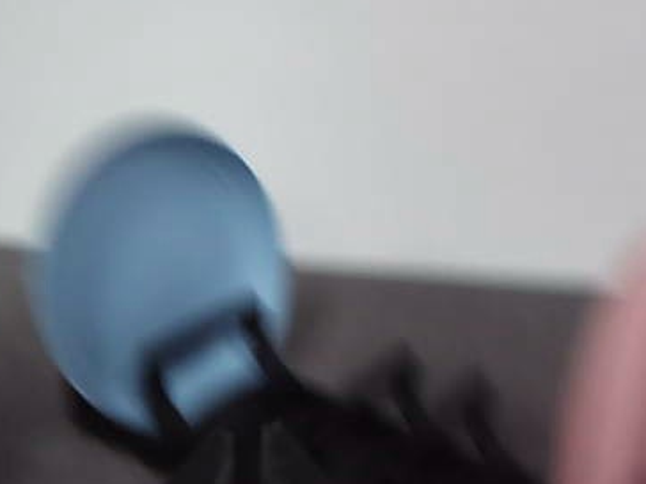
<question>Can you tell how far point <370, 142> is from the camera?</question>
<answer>It's roughly 0.727 metres from the lens.</answer>
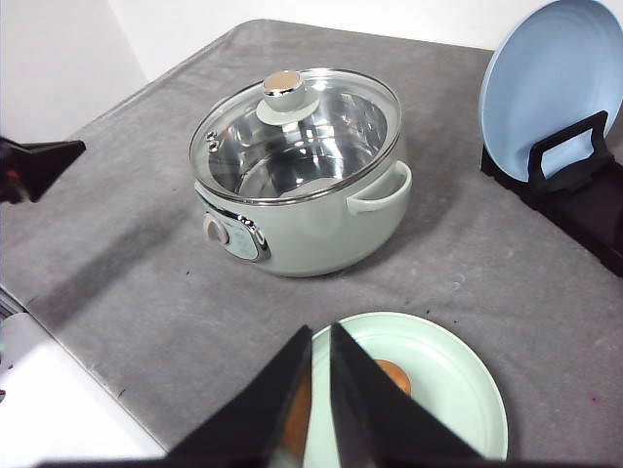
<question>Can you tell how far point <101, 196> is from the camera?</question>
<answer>It's roughly 0.716 metres from the lens.</answer>
